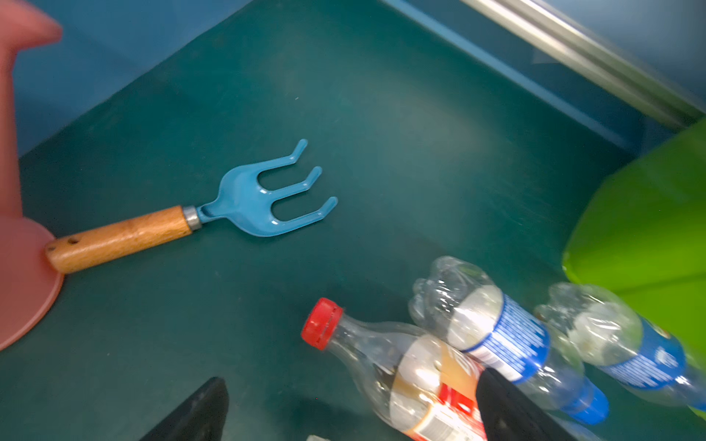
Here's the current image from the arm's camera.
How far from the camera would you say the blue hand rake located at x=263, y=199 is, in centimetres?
21.5 cm
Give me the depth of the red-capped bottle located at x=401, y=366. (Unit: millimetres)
149 mm
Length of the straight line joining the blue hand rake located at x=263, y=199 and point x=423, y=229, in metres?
0.156 m
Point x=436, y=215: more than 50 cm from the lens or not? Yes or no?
No
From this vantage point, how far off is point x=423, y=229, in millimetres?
251 mm
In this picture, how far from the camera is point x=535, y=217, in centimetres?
29.5 cm
